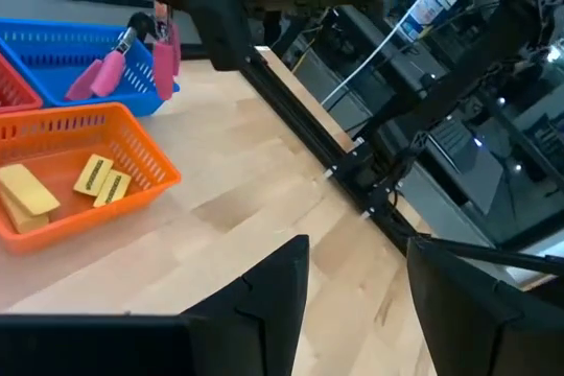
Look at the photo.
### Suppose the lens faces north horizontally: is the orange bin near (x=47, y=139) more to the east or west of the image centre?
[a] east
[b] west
b

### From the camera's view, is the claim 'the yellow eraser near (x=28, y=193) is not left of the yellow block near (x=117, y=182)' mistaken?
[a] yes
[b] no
a

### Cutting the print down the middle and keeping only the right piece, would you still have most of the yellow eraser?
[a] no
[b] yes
a

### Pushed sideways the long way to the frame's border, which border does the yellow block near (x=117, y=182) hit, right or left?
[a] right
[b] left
a

